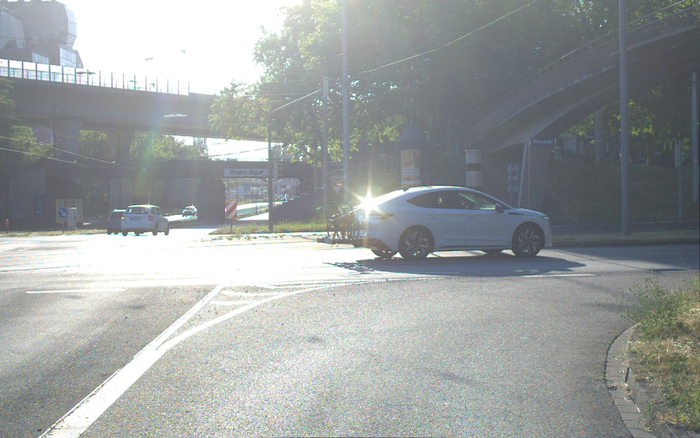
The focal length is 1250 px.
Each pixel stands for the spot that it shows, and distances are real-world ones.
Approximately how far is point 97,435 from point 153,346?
4.61 meters

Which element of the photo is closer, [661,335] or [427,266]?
[661,335]

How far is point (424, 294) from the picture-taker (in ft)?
61.5

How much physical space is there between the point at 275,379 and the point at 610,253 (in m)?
20.3

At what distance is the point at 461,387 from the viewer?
997 centimetres

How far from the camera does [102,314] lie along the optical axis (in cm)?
1620

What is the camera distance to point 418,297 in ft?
60.2

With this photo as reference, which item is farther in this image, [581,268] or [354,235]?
[354,235]

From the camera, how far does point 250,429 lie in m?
8.10

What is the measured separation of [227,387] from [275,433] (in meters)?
1.82

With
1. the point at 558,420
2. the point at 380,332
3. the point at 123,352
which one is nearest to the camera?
the point at 558,420

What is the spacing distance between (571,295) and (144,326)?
7.09 meters

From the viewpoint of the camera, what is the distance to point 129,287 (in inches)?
790

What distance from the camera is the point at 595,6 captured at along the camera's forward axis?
72.0 meters

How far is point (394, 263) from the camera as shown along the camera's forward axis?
25.9 meters

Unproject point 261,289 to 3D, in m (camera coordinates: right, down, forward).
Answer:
(-1.34, 1.16, 19.31)

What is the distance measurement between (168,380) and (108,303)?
26.3 ft

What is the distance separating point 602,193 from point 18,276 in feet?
181

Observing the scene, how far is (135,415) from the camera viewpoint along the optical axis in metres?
8.58

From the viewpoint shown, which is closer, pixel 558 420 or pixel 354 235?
pixel 558 420

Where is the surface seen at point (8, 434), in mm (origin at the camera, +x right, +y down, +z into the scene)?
(-2179, 1399, 8017)

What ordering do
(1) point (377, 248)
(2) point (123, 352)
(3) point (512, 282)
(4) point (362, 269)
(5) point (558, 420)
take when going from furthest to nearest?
(1) point (377, 248)
(4) point (362, 269)
(3) point (512, 282)
(2) point (123, 352)
(5) point (558, 420)

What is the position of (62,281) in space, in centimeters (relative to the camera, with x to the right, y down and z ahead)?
(-487, 113, 2132)
